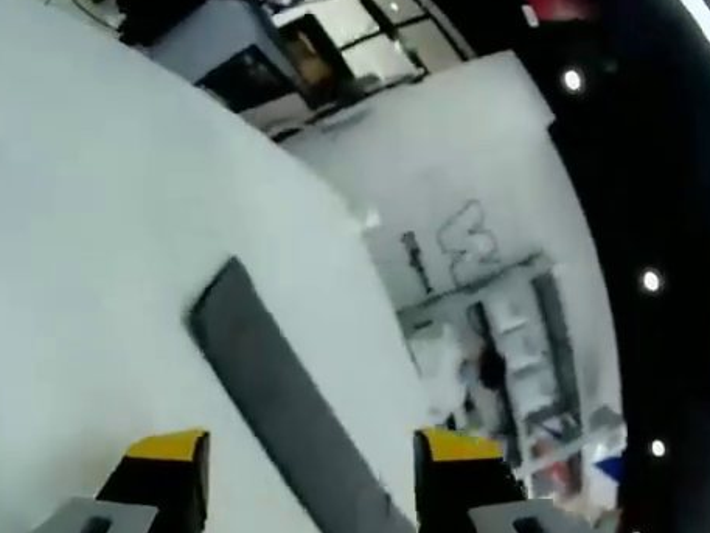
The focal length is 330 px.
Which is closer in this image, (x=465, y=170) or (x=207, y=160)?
(x=207, y=160)

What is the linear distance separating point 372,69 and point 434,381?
10.286 feet

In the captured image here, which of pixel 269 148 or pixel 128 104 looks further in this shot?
pixel 269 148

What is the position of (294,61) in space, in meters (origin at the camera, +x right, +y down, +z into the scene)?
(-0.361, -1.395, 1.904)

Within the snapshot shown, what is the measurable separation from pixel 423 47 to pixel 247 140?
11.963 feet

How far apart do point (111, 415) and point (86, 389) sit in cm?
1.4

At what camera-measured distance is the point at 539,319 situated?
256.7 cm

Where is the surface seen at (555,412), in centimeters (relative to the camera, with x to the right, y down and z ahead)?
(202.5, 136.2, 258.6)

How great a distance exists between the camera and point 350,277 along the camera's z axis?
634mm

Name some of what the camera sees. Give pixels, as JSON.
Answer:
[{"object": "grey band", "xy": [289, 420]}]

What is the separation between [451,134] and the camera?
2498 millimetres

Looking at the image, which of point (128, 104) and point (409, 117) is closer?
point (128, 104)

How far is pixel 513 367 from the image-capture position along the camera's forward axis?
2.09 metres

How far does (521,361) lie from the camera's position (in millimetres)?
2087

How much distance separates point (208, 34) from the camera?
60.80 inches

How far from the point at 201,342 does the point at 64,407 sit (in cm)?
9.3

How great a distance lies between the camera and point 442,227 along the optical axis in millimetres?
2685

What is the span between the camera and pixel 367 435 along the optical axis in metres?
0.36
